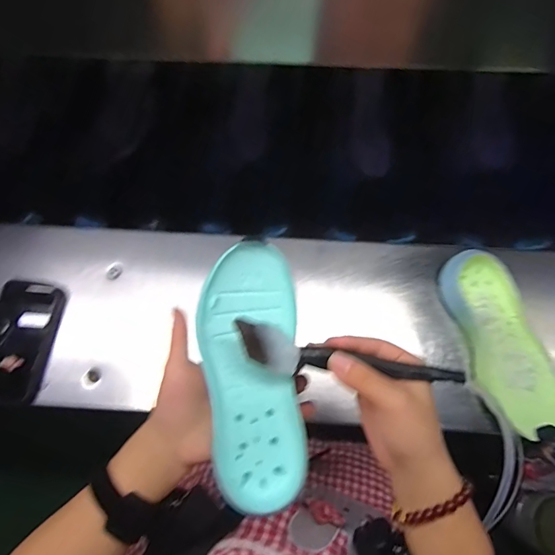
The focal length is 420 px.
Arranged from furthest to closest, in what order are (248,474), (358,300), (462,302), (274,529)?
(358,300) → (462,302) → (274,529) → (248,474)

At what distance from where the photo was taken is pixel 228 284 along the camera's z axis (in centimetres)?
35.3

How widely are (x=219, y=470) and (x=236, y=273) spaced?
15.4cm

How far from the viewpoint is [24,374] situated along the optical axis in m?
0.537

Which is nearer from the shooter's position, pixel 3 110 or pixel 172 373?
pixel 172 373

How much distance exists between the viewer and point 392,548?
1.086ft

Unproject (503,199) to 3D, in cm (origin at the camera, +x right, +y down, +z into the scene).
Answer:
(36.5, -12.5, 67.1)

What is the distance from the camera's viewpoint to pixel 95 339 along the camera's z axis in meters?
0.563

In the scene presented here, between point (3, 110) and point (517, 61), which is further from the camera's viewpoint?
point (3, 110)

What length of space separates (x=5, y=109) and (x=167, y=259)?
0.402 meters

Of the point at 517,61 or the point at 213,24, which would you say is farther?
the point at 517,61

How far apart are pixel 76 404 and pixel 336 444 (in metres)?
0.334

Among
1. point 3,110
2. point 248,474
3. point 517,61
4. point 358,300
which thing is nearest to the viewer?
point 248,474

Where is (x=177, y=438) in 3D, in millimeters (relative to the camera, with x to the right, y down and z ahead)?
(-81, 130, 344)

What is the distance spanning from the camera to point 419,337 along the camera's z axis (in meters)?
0.541

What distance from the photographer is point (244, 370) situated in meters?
0.346

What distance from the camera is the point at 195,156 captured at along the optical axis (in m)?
0.669

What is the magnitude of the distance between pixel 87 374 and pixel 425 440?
427 millimetres

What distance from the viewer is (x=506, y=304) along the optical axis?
519 millimetres

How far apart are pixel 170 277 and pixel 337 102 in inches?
14.33

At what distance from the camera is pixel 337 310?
1.828 ft

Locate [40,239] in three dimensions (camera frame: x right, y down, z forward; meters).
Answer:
(-0.343, -0.055, 0.623)

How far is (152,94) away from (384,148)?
373 millimetres
